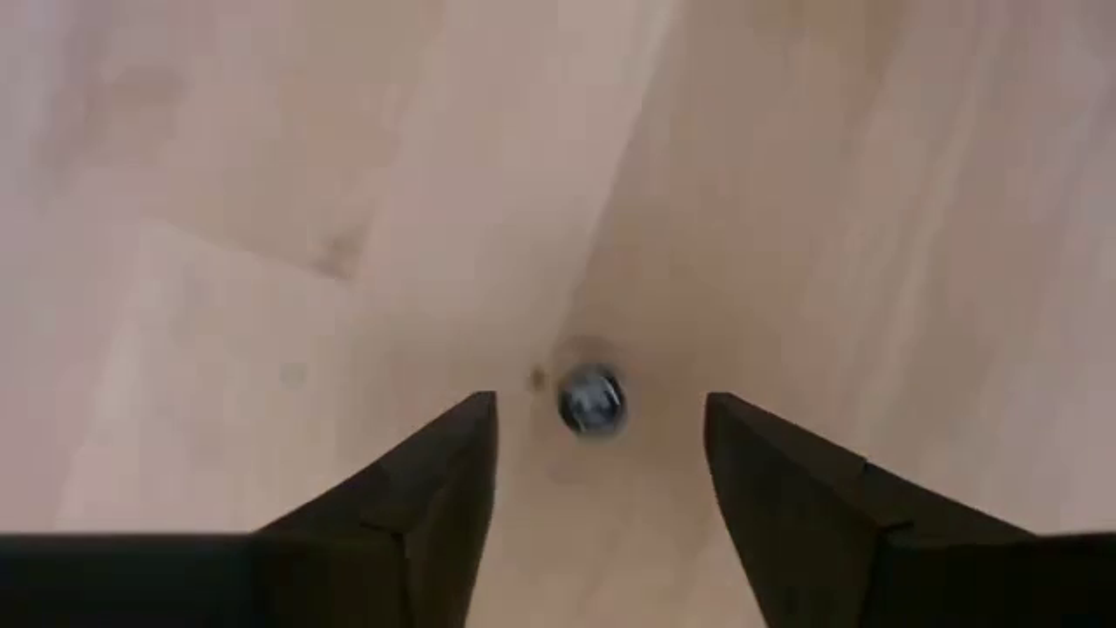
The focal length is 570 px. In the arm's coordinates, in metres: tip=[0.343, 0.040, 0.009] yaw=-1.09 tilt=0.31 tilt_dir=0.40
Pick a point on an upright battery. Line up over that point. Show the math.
Upright battery: at (593, 400)
Spot straight below the gripper: (609, 409)
Gap right in the image ~ -0.003 m
Gap up in the image ~ 0.003 m
Image right, in the arm's axes = (cos(yaw), sin(yaw)) = (cos(-1.09), sin(-1.09)) = (0.462, -0.887)
Image up, in the arm's axes = (-sin(yaw), cos(yaw)) = (0.887, 0.462)
Move = gap right * image right + gap up * image up = -0.003 * (0.462, -0.887) + 0.003 * (0.887, 0.462) = (0.001, 0.004) m
Target = tip + move = (0.343, 0.040) + (0.001, 0.004) = (0.344, 0.044) m
Length of the move = sqrt(0.001**2 + 0.004**2) = 0.004 m
Lined up already (within 0.02 m)? 0.004 < 0.02, so yes
